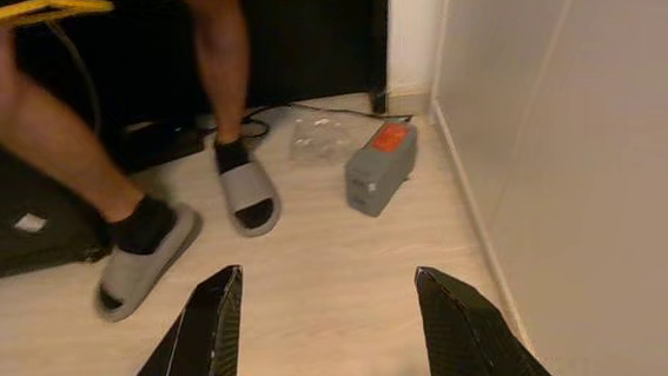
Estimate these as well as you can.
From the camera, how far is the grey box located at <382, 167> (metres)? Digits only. 0.902
